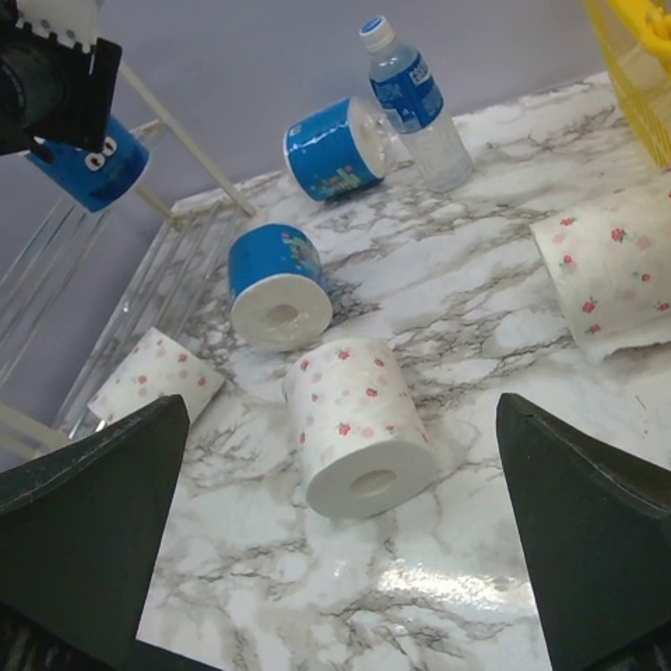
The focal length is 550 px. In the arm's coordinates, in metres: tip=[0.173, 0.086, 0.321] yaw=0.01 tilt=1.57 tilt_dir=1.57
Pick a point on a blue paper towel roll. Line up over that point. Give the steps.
Blue paper towel roll: pixel (277, 290)
Spot straight below the gripper: (582, 635)
Offset right in the image ≈ -0.208 m
Offset up in the image ≈ 0.338 m
Image right, in the arm's axes = (cos(yaw), sin(yaw)) = (cos(0.01), sin(0.01)) = (1.000, 0.010)
Image up, in the arm's axes = (-sin(yaw), cos(yaw)) = (-0.010, 1.000)
Move = offset right · image right + offset up · image up = -0.208 · (1.000, 0.010) + 0.338 · (-0.010, 1.000) = (-0.211, 0.336) m
Target = tip + move = (0.173, 0.086) + (-0.211, 0.336) = (-0.038, 0.422) m
Length of the move = √((-0.211)² + 0.336²) = 0.397 m
Lined up to begin with (within 0.02 m)? 0.397 ≥ 0.02, so no
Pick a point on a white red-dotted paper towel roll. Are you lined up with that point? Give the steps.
White red-dotted paper towel roll: pixel (366, 455)
Spot straight below the gripper: (582, 635)
Offset right in the image ≈ -0.108 m
Offset up in the image ≈ 0.117 m
Image right, in the arm's axes = (cos(yaw), sin(yaw)) = (cos(0.01), sin(0.01)) = (1.000, 0.010)
Image up, in the arm's axes = (-sin(yaw), cos(yaw)) = (-0.010, 1.000)
Move = offset right · image right + offset up · image up = -0.108 · (1.000, 0.010) + 0.117 · (-0.010, 1.000) = (-0.109, 0.116) m
Target = tip + move = (0.173, 0.086) + (-0.109, 0.116) = (0.064, 0.202) m
Length of the move = √((-0.109)² + 0.116²) = 0.159 m
Lined up (within 0.02 m)? 0.159 ≥ 0.02, so no
